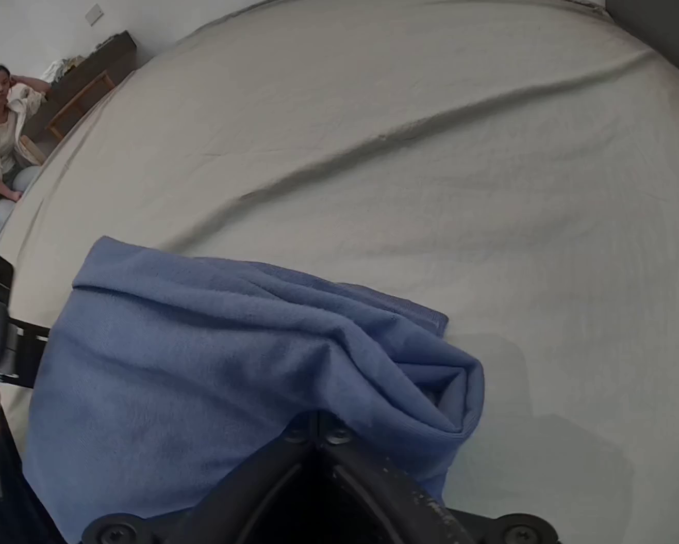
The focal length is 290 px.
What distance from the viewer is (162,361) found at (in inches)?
4.37

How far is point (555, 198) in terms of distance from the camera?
14.9 centimetres

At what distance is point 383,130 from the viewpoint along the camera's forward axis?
0.691 feet

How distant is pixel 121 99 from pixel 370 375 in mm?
1043

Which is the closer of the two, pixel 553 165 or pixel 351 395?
pixel 351 395

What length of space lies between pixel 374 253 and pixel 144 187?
0.268 metres

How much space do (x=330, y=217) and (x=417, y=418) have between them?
127mm

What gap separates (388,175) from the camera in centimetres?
18.6

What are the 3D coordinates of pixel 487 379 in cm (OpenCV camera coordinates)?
(6.7, 4.7, 11.6)

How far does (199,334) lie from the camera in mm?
112

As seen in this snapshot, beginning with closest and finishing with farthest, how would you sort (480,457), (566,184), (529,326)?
1. (480,457)
2. (529,326)
3. (566,184)

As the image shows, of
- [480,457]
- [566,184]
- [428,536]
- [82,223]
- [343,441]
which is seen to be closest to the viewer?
[428,536]

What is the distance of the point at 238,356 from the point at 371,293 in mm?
69

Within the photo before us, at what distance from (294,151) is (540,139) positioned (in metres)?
0.194

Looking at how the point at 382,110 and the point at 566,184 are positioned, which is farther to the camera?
the point at 382,110

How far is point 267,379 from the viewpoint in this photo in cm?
10.5

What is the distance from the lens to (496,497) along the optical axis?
8.9 centimetres

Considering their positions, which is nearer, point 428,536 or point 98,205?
point 428,536

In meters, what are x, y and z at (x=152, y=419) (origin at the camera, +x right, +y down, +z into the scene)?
(-0.085, 0.067, 0.105)

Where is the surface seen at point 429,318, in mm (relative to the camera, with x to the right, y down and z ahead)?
(42, 21, 130)

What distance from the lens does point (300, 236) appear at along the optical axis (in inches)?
6.96

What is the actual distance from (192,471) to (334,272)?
0.402 feet

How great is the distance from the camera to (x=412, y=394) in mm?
93
